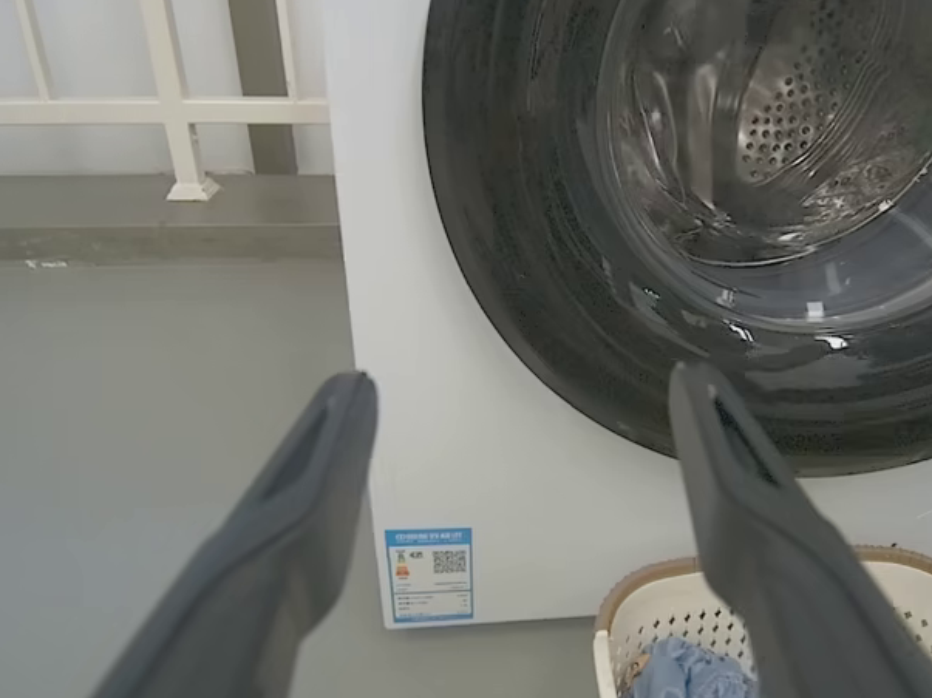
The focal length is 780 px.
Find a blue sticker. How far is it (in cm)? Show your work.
Position in the image: (427, 553)
Edges: (388, 576), (472, 576)
Size in pixels = 472 - 388 = 84 px
Actual size ~ 6.2 cm
Depth = focal length * actual size / size in pixels = 780 * 6.2 / 84 = 57.6 cm
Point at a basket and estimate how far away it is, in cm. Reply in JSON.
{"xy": [660, 607], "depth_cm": 53.8}
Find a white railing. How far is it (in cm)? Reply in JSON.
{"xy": [172, 108], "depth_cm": 113.4}
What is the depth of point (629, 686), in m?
0.521
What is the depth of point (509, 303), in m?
0.438
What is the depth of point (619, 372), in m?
0.464
